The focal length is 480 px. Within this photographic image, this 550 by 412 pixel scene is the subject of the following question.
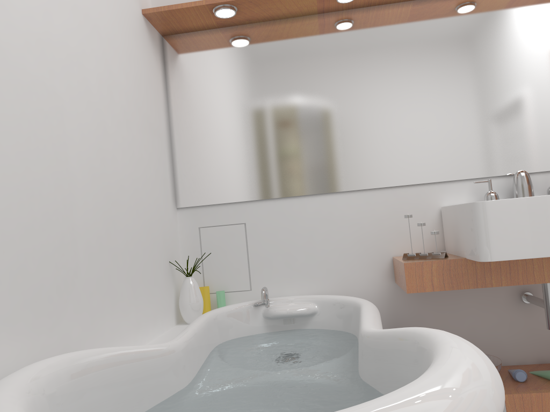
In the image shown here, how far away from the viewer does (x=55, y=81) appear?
4.59ft

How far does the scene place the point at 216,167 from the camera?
2.38 m

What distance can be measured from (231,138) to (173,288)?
783 millimetres

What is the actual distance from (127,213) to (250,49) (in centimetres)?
108

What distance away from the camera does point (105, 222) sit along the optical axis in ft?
5.34

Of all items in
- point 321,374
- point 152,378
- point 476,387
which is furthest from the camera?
point 321,374

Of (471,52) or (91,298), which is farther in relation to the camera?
(471,52)

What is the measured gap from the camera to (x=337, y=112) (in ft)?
7.60

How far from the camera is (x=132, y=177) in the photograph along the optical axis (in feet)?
6.21

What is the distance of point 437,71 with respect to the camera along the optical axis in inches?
89.3

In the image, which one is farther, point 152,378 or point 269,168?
point 269,168

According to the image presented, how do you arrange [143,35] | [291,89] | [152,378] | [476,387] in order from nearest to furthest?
1. [476,387]
2. [152,378]
3. [143,35]
4. [291,89]

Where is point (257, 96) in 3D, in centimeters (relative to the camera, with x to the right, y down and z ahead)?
(-9, -54, 237)

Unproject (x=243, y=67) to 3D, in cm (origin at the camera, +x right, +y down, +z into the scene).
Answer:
(-16, -69, 238)

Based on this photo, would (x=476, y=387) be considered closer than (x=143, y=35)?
Yes

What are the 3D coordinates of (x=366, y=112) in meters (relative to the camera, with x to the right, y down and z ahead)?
(0.44, -0.45, 2.30)

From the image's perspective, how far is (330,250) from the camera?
2305mm

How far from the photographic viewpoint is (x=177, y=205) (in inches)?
94.2

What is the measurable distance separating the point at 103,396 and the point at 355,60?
1828mm

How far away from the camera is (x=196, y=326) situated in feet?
5.72

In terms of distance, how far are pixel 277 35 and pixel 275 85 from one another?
0.81 ft

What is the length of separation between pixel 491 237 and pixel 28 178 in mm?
1494

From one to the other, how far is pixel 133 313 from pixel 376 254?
114cm
